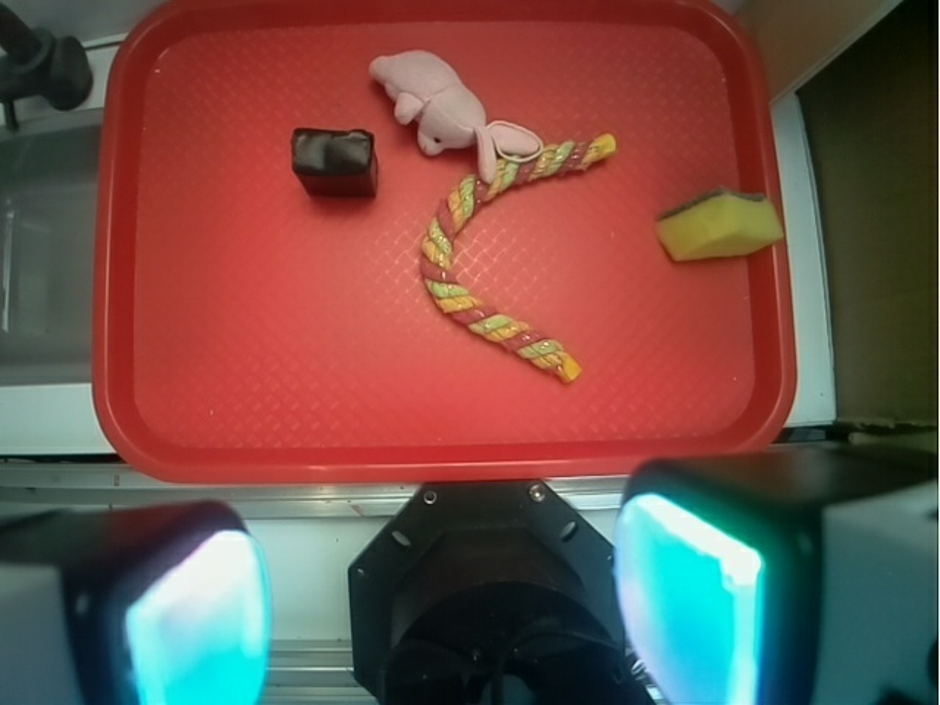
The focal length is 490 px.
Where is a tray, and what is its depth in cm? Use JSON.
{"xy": [266, 367], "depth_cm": 28.1}
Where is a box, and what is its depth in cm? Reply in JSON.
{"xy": [335, 160], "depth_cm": 24.3}
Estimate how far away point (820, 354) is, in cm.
29.7
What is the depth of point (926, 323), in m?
0.239
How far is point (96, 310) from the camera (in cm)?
26.6
